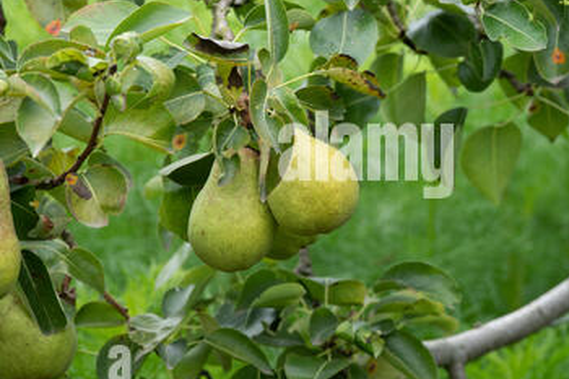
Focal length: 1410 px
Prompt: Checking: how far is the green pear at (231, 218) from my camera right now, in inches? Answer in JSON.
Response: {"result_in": 37.8}

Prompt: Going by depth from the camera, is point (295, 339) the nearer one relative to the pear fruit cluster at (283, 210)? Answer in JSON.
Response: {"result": false}

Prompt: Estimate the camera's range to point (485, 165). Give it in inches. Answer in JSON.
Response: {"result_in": 51.9}

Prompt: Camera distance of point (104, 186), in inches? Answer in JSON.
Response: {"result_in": 40.0}

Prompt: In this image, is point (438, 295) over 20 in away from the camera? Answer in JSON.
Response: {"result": true}

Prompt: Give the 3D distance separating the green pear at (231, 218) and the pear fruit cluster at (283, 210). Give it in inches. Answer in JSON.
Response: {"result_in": 1.4}

